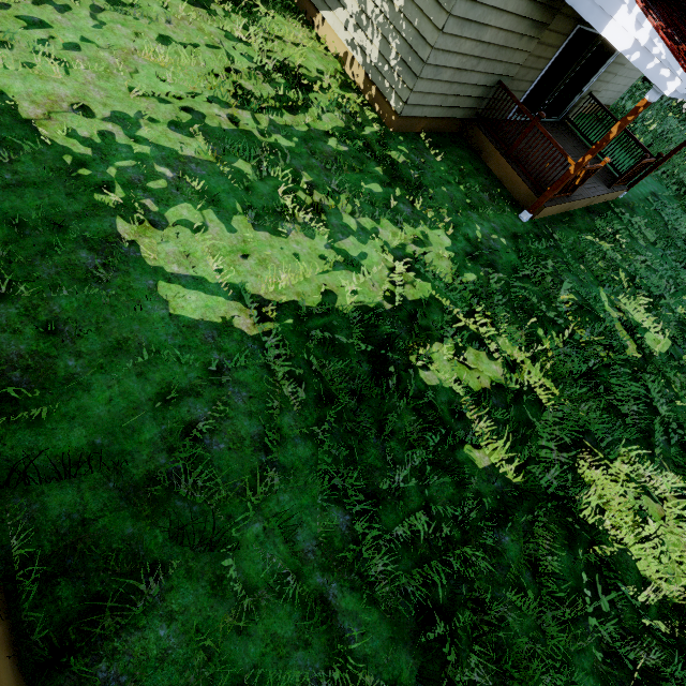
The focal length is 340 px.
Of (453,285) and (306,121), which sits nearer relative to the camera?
(453,285)

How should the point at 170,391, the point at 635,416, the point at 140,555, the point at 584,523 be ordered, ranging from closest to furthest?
1. the point at 140,555
2. the point at 170,391
3. the point at 584,523
4. the point at 635,416

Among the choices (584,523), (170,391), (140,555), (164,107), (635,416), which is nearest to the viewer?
(140,555)

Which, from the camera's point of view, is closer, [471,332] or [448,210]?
[471,332]

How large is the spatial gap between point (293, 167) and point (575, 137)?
9.98 metres

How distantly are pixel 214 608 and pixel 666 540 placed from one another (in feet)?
20.9

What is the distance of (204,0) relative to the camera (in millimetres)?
7270

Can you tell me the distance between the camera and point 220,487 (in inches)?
128

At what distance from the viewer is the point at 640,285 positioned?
841 centimetres

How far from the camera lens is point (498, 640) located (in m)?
3.67

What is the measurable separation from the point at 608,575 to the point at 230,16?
39.3ft

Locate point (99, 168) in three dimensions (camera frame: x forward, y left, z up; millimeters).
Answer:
(4504, 3202, 2287)

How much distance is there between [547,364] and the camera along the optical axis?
18.8 ft

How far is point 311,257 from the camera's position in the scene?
513cm

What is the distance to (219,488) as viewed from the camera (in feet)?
10.7

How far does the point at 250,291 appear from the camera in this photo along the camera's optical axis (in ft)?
14.2

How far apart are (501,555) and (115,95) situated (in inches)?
326

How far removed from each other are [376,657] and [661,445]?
589 centimetres

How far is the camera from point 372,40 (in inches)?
285

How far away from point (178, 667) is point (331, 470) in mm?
1989

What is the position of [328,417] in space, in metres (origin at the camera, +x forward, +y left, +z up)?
(4.06, 0.17, -0.88)

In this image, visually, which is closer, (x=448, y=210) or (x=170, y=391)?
(x=170, y=391)

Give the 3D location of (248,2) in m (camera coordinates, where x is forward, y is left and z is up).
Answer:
(7.91, 2.19, 7.84)
